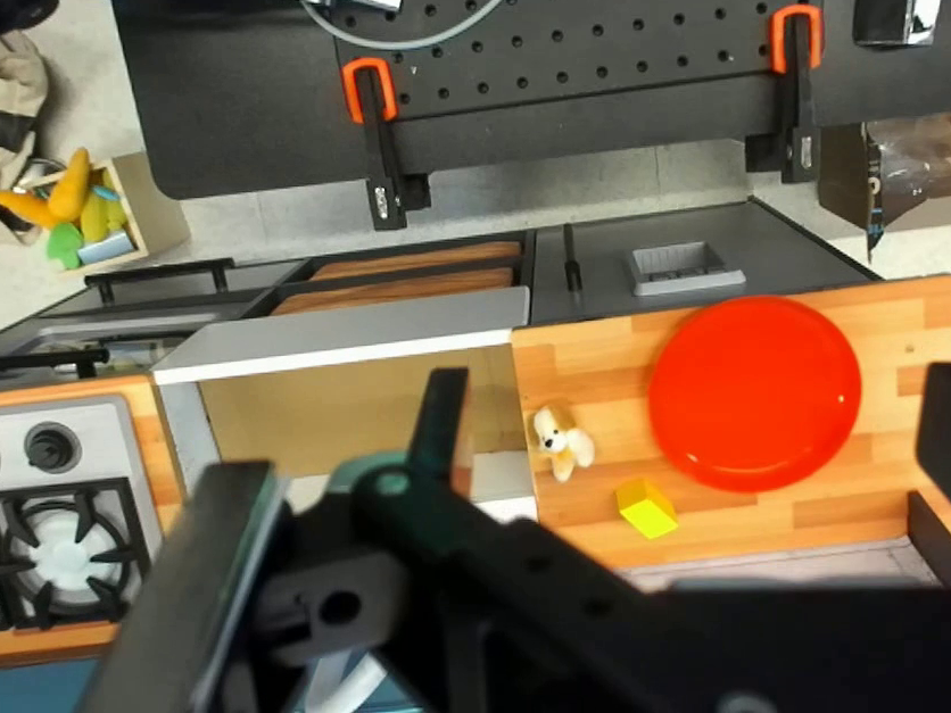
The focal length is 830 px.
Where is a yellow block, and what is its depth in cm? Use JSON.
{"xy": [645, 510], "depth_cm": 71.4}
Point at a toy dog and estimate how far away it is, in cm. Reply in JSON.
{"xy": [562, 440], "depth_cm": 70.8}
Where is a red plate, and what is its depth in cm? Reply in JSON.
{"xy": [755, 396], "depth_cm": 71.5}
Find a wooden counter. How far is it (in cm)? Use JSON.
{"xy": [889, 316], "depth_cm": 70.7}
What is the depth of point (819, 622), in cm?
9.1
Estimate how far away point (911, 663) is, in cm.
8.6
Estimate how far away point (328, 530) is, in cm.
11.2
